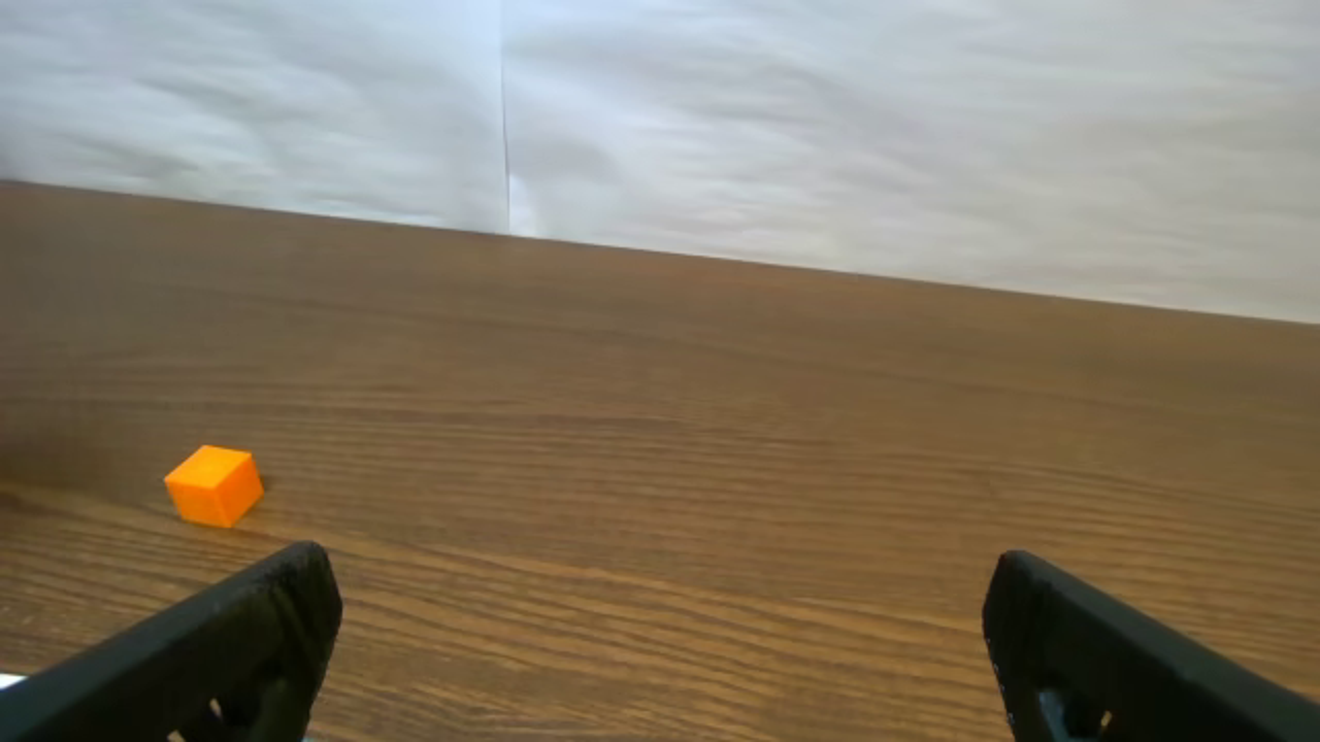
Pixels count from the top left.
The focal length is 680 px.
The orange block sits 309 millimetres from the camera.
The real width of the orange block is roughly 42 millimetres.
